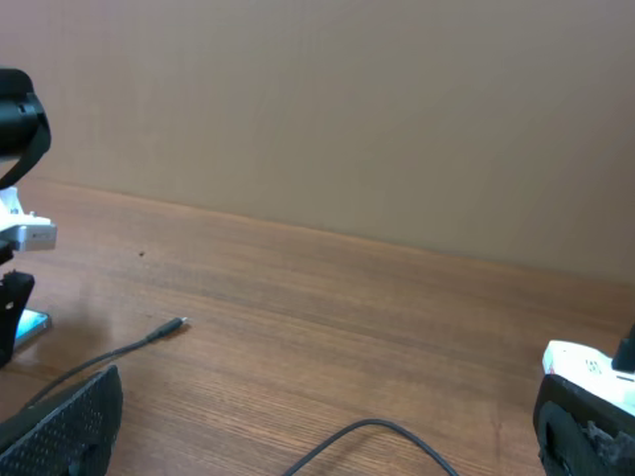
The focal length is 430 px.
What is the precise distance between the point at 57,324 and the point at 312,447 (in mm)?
272

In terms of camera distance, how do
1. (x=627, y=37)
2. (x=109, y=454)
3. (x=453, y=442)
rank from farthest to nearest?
(x=627, y=37) → (x=453, y=442) → (x=109, y=454)

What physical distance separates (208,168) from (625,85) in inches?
22.11

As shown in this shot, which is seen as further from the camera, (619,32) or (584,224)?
(584,224)

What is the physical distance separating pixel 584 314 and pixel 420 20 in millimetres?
399

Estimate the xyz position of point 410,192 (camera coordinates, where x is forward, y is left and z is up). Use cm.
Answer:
(59.8, -13.1, 6.4)

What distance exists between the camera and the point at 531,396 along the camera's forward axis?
0.361 metres

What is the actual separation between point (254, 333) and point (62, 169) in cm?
55.2

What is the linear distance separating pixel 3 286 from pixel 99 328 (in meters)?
0.098

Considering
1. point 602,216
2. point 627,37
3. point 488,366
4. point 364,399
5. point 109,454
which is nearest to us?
point 109,454

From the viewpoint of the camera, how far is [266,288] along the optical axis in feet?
1.617

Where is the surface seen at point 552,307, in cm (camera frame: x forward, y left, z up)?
(49.4, -27.6, -8.2)

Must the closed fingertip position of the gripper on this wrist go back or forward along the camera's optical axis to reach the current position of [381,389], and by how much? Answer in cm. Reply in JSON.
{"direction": "forward", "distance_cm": 26.4}

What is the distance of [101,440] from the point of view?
0.088m

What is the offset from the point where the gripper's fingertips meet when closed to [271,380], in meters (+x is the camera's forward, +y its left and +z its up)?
(0.266, 0.040, -0.085)

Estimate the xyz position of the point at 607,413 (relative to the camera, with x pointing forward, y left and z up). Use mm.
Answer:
(72, -50, -30)

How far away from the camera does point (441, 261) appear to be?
58.7cm

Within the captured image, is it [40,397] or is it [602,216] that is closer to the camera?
[40,397]

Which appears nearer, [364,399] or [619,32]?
[364,399]

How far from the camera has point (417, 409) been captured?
34.1 centimetres

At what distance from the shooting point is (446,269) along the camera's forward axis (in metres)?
0.568

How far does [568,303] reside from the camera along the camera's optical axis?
0.506m

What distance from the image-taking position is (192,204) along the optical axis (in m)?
0.706

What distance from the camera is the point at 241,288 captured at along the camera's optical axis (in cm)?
48.9

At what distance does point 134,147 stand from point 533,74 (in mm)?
587

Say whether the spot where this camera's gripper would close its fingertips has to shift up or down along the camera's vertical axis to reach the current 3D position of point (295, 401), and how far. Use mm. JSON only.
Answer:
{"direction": "down", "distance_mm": 95}

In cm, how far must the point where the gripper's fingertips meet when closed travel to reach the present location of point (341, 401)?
26.8
